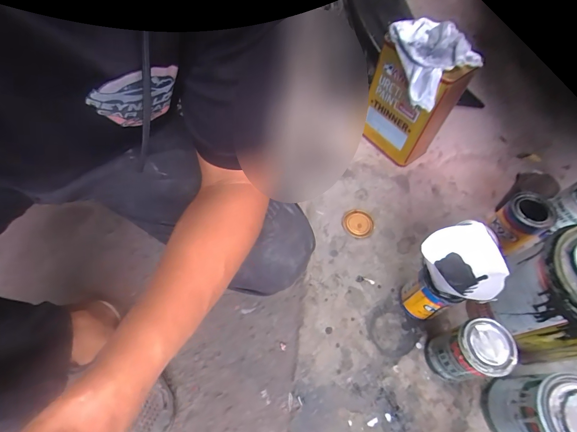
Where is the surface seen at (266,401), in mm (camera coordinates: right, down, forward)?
(-36, 303, 521)

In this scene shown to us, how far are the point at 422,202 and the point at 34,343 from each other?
2.340 ft

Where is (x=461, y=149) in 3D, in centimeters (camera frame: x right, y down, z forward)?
(45.4, -17.5, 83.6)

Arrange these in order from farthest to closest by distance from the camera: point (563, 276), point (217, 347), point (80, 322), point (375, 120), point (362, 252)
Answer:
point (375, 120) → point (362, 252) → point (217, 347) → point (80, 322) → point (563, 276)

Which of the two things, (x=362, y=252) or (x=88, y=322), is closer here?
(x=88, y=322)

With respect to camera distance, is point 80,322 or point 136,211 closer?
point 136,211

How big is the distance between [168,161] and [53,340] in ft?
0.892

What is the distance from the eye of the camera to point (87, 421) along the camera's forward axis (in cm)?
17.1

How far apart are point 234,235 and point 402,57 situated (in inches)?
19.97

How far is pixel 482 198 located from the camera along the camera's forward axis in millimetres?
761

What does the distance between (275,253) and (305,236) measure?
4.9 cm

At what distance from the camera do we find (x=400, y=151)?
74.9 cm

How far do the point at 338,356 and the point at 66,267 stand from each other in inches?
21.64

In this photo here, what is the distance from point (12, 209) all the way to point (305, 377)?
1.641 feet

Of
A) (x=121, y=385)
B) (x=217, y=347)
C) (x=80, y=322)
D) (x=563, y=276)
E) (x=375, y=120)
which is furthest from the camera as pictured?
(x=375, y=120)

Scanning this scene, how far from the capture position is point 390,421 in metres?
0.507

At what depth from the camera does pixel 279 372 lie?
542mm

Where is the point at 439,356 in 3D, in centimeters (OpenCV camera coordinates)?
(23.4, 21.8, 50.1)

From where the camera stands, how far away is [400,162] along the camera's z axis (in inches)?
30.14

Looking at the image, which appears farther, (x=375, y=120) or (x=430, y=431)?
(x=375, y=120)

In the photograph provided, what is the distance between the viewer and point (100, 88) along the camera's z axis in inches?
8.80

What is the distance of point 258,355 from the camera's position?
21.95 inches

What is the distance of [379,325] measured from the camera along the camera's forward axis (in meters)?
0.574
